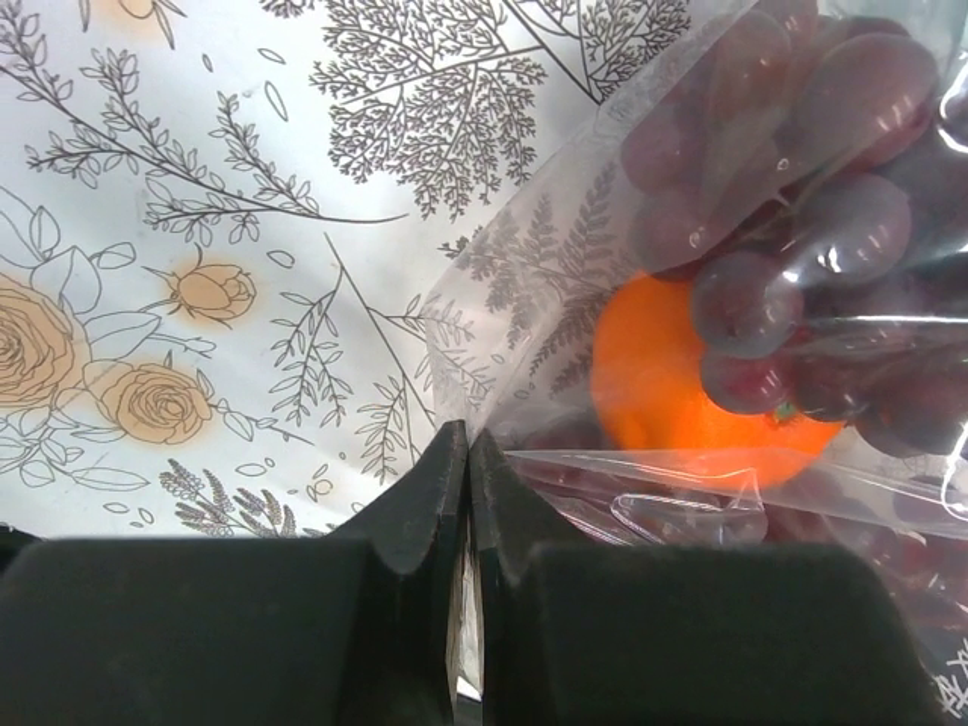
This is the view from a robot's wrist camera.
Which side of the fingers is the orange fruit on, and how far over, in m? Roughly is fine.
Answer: 0.05 meters to the right, roughly.
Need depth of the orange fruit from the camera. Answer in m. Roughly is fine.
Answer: It's about 0.14 meters away.
